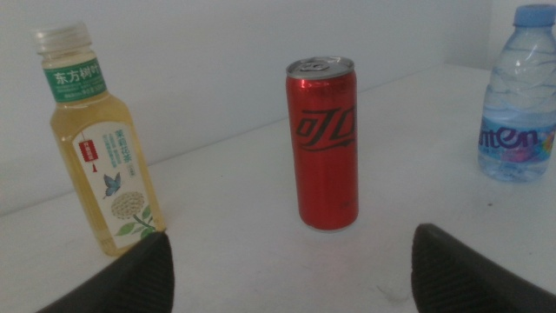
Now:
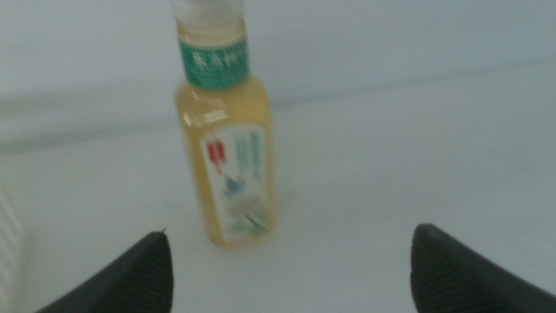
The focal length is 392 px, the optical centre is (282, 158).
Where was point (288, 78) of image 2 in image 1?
[169, 133]
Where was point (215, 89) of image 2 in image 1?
[78, 99]
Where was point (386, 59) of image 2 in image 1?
[247, 106]
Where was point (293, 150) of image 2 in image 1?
[181, 184]
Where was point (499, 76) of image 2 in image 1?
hidden
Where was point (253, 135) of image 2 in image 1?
[119, 132]
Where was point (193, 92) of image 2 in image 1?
[61, 106]
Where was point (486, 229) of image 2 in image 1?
hidden
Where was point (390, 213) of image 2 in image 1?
[265, 201]
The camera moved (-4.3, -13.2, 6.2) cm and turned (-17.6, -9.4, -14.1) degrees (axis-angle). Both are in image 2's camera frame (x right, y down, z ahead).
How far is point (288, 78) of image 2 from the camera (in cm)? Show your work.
Match in image 1: (169, 133)
Lens distortion: small
Without the rotation = (169, 133) rotated by (17.6, 9.4, 14.1) degrees = (255, -11)
Shift in y = -11 - 78 = -89 px
Pixels from centre = -11 - 158 = -169 px
Depth = (focal length * move down - pixels from centre * move ahead) / shift = (392 * (-13.2) - (-169) * 6.2) / (-89) = (-5174.4 - (-1047.8)) / (-89) = -4126.6 / (-89) = 46.4 cm
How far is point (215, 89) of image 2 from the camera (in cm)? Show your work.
Match in image 1: (78, 99)
Lens distortion: small
Without the rotation = (78, 99) rotated by (17.6, 9.4, 14.1) degrees = (172, -69)
Shift in y = -69 - 89 = -158 px
Pixels from centre = -69 - 158 = -227 px
Depth = (focal length * move down - pixels from centre * move ahead) / shift = (392 * (-13.2) - (-227) * 6.2) / (-158) = (-5174.4 - (-1407.4)) / (-158) = -3767 / (-158) = 23.8 cm
